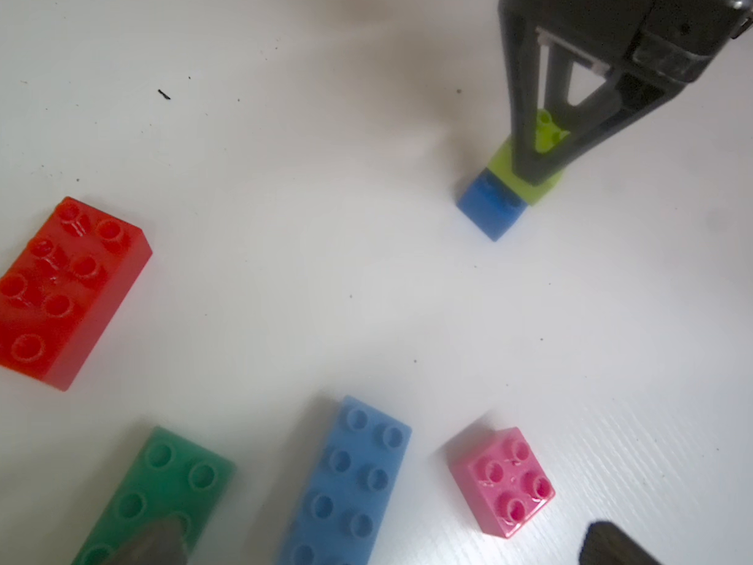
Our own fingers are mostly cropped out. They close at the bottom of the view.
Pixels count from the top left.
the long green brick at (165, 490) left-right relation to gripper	Left.
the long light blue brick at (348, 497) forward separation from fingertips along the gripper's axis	1.8 inches.
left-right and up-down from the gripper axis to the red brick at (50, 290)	Left: 4.8 inches, up: 1.0 inches.
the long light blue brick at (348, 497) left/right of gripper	Left.
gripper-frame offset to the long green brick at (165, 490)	Left: 2.9 inches, down: 1.0 inches, forward: 1.4 inches.
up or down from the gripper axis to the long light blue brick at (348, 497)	Down.
